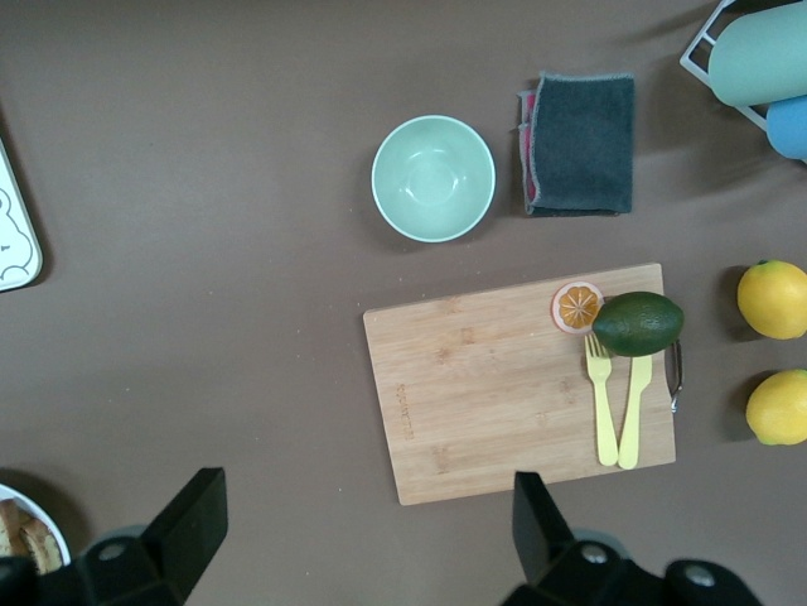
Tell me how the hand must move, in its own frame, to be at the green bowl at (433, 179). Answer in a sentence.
You'd move 1.7 inches to the right, 5.9 inches up and 14.5 inches forward.

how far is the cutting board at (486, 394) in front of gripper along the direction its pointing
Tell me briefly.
Close to 15.0 inches.

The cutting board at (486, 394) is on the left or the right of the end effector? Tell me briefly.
Right.

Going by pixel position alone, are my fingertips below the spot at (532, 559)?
No.

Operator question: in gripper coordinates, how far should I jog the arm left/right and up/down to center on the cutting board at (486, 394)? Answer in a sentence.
Aligning the claw with the cutting board at (486, 394) in the gripper's own frame takes 4.1 inches to the right and 3.4 inches down.

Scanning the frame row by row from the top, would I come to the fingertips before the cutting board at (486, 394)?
No.

